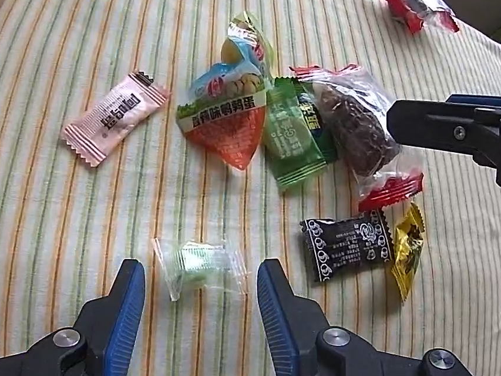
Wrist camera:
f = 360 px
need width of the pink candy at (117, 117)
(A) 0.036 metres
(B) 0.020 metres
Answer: (B)
